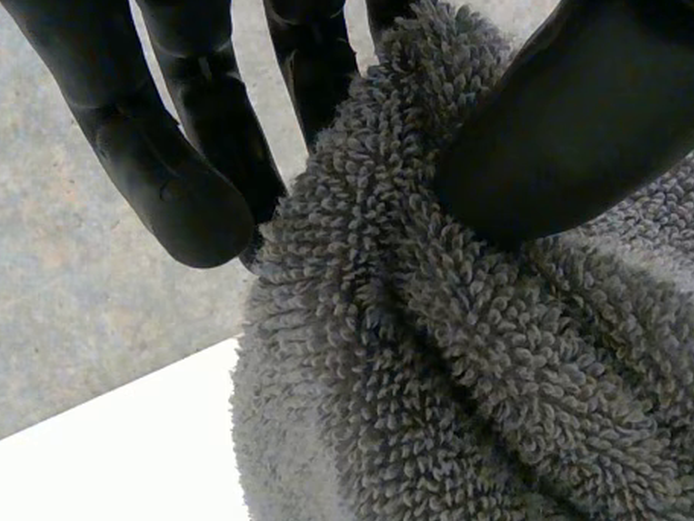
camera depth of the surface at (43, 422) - 23.4 inches.
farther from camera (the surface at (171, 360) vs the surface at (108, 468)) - The surface at (171, 360).
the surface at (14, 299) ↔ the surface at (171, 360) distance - 6.2 inches.
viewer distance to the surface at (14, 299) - 22.9 inches.
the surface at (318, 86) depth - 6.1 inches.
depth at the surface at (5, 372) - 23.1 inches.
